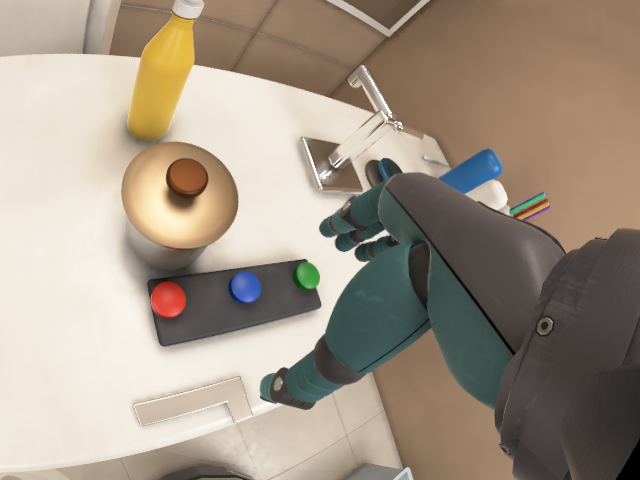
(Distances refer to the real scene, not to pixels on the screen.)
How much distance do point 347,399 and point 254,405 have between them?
3.908ft

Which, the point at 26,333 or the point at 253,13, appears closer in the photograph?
the point at 26,333

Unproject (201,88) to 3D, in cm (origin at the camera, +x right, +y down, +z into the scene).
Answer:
(-22.6, -28.9, 47.6)

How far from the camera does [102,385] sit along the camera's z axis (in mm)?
230

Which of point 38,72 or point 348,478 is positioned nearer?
point 38,72

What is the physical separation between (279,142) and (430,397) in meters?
1.315

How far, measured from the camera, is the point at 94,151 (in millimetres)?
315

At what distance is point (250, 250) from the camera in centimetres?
41.7

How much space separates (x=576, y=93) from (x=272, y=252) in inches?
44.25

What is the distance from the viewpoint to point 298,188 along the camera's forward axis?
52.4cm

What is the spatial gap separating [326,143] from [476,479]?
1.646m

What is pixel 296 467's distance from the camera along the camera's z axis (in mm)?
1027

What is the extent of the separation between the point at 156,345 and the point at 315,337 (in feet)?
0.750

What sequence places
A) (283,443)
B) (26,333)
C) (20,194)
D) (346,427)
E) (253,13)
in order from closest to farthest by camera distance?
(26,333), (20,194), (253,13), (283,443), (346,427)

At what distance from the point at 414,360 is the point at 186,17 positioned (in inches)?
57.68

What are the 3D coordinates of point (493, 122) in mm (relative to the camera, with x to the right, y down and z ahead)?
(665, -451, 926)

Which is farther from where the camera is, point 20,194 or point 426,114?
point 426,114

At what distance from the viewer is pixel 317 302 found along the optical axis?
1.399 ft

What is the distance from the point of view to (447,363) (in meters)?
0.066

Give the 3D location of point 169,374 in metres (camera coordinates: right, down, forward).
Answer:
(-0.174, 0.155, 0.283)

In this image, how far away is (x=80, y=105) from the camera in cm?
31.5

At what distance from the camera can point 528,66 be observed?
2.516ft

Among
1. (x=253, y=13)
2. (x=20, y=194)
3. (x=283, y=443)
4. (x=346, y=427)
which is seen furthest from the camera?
(x=346, y=427)
